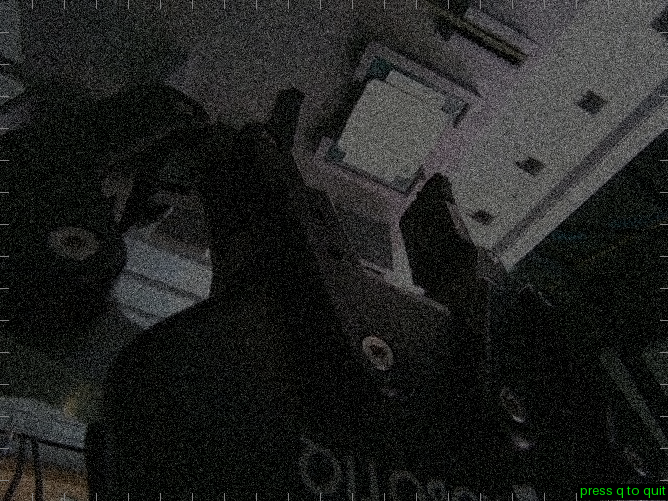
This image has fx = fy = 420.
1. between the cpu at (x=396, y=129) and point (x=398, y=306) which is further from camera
It would be the cpu at (x=396, y=129).
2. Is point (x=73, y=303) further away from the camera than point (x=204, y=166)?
no
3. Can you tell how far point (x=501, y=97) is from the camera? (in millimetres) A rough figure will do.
About 194 mm.
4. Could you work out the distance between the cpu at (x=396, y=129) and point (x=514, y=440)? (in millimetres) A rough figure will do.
It's about 150 mm.
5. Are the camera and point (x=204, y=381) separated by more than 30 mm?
yes
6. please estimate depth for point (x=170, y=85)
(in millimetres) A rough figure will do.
Roughly 176 mm from the viewpoint.
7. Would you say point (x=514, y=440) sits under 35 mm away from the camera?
no
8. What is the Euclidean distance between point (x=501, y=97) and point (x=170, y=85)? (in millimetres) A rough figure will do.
Approximately 150 mm.
